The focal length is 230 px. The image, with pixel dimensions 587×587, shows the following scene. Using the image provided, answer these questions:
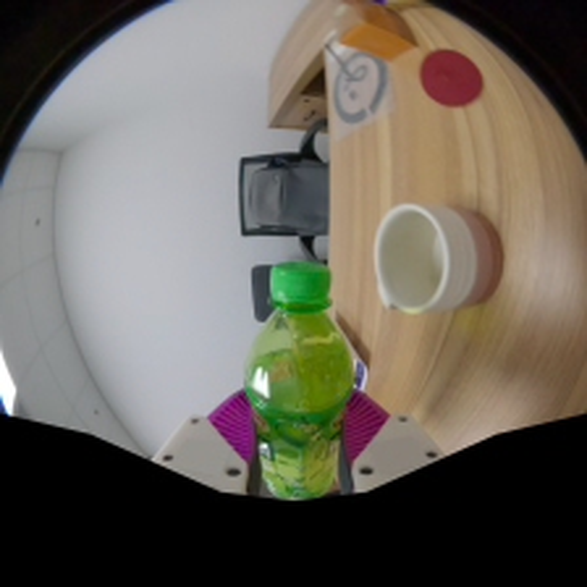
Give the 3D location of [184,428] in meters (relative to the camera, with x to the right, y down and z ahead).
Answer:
(-0.050, 0.062, 0.081)

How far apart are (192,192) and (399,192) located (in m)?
1.341

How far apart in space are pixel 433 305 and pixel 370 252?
0.659ft

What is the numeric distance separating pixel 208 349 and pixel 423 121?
1.774m

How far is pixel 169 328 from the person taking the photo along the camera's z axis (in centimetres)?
147.8

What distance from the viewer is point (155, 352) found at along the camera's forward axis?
151.3cm

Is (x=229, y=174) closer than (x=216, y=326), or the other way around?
(x=229, y=174)

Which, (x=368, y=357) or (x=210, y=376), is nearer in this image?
(x=368, y=357)

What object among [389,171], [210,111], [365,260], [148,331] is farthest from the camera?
[148,331]

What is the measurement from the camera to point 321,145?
1.270m

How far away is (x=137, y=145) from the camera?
0.968 m

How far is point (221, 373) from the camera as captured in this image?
1.724 metres

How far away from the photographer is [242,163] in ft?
3.236

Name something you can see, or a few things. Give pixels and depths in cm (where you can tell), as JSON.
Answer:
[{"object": "green bottle", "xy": [300, 368]}, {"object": "wooden table", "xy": [394, 328], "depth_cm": 27.0}]

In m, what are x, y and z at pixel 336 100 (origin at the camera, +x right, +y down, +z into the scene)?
(0.076, -0.350, 0.300)

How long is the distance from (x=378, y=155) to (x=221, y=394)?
204.2 centimetres

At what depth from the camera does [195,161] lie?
1.143 meters

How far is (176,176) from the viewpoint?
114.9 cm
